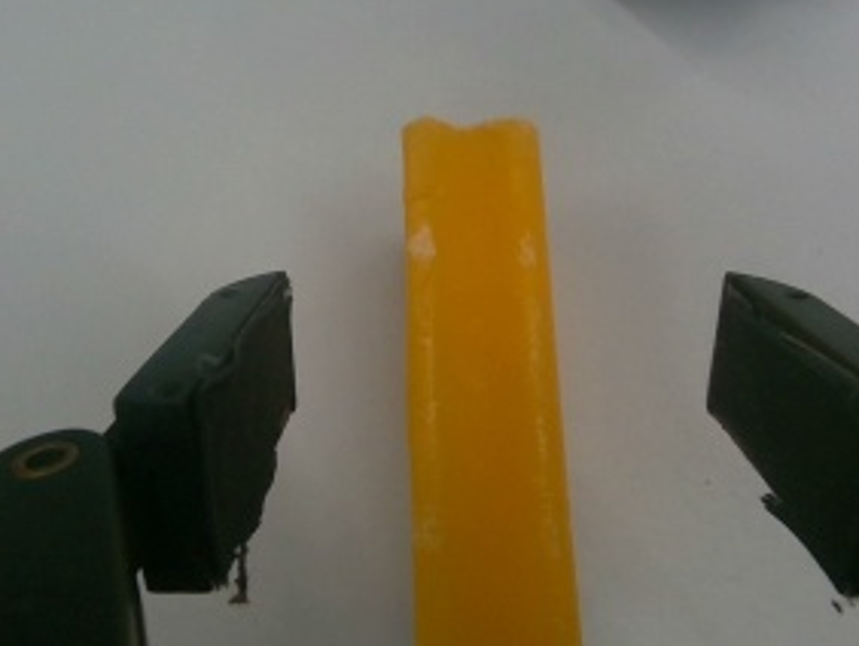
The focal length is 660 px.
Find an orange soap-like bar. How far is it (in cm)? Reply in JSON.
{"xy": [485, 431], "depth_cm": 12.0}
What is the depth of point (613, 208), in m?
0.20
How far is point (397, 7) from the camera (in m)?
0.22
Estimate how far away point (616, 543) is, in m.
0.17
